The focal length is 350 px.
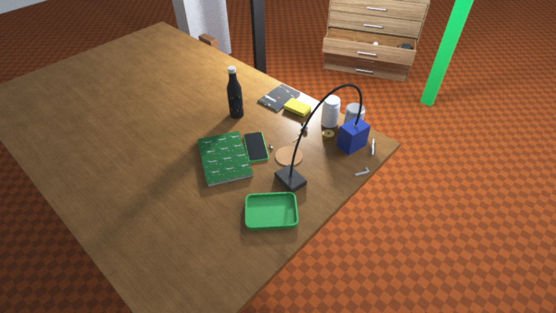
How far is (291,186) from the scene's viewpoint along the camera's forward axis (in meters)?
1.185

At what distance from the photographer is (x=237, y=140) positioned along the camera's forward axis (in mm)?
1363

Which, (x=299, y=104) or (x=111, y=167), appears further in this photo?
(x=299, y=104)

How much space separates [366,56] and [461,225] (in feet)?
4.636

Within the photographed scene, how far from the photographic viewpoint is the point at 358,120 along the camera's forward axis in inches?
51.48

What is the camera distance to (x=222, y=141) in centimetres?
136.1

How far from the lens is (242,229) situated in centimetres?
109.8

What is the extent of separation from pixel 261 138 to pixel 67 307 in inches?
49.11

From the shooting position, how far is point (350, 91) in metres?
2.852

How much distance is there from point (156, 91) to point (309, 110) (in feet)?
2.391

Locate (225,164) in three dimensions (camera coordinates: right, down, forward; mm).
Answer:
(-193, 29, 1274)

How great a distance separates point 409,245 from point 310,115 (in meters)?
1.150

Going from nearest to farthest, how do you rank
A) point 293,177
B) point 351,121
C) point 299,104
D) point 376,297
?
point 293,177, point 351,121, point 299,104, point 376,297

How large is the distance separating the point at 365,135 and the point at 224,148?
53.6cm

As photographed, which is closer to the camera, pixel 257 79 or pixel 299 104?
pixel 299 104

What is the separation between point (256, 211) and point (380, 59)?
1.975 m

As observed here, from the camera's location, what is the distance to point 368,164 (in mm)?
1293

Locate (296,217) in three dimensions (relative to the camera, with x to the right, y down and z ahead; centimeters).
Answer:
(6.1, 19.4, 111.0)

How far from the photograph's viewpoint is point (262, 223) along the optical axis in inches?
43.65

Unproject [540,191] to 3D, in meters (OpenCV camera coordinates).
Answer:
(1.603, 0.214, 2.110)

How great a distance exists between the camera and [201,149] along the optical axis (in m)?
1.330

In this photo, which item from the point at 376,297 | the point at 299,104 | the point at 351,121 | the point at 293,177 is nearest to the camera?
the point at 293,177

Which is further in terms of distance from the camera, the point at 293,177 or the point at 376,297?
the point at 376,297
